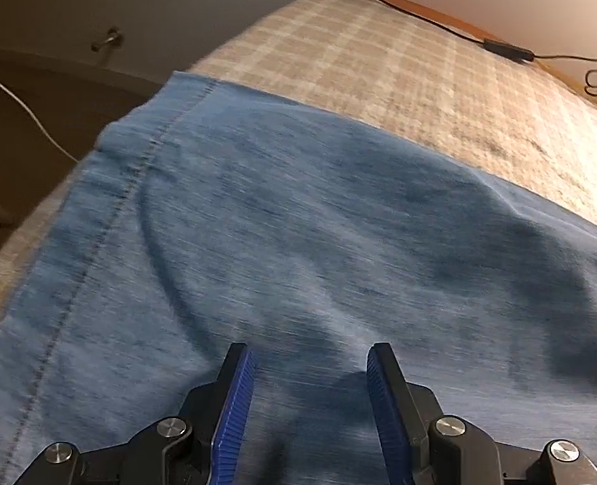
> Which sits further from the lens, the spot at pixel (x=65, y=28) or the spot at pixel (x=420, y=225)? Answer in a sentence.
Of the two, the spot at pixel (x=420, y=225) and the spot at pixel (x=65, y=28), the farther is the spot at pixel (x=65, y=28).
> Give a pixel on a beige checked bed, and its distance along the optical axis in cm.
(x=445, y=89), 29 centimetres
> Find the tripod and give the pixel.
There isn't a tripod in this view.
